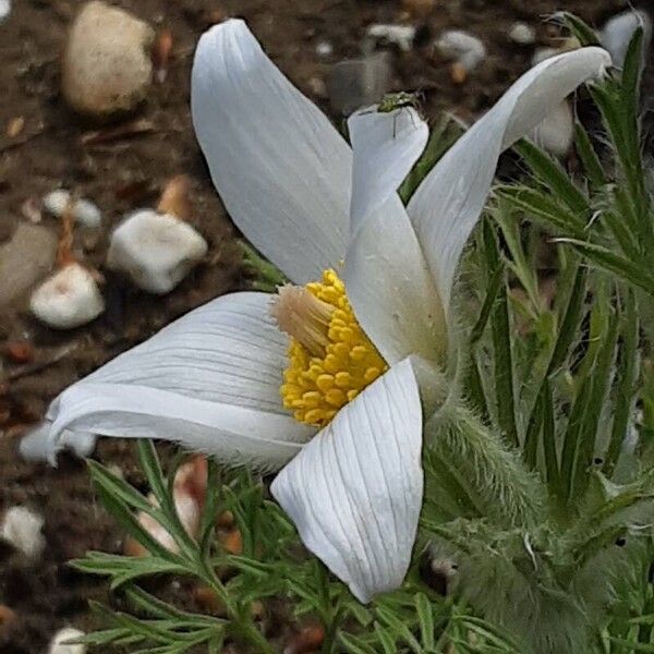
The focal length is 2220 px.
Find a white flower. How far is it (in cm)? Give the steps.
Position in the image: (311, 239)
Edges: (276, 496), (372, 112)
Size in the image = √((372 - 276)² + (496 - 112)²) = 396 px
Actual size ≈ 5.0 cm
Distance = focal length · actual size / size in the image = 2220 · 5.0 / 396 = 28.0 cm
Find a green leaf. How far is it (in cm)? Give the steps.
Position in the image: (500, 342)
Edges: (489, 222), (513, 445)
Size in the image = √((513 - 489)² + (445 - 222)²) = 224 px
Actual size ≈ 3.0 cm
Distance = focal length · actual size / size in the image = 2220 · 3.0 / 224 = 29.7 cm
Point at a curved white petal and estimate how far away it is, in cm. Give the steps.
Position in the image: (194, 387)
Edges: (48, 411), (281, 374)
Size in the image = √((281 - 48)² + (411 - 374)²) = 236 px
Actual size ≈ 3.1 cm
Distance = focal length · actual size / size in the image = 2220 · 3.1 / 236 = 29.2 cm
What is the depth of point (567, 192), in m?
0.311
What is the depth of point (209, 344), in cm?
30.0
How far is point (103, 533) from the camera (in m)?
0.425
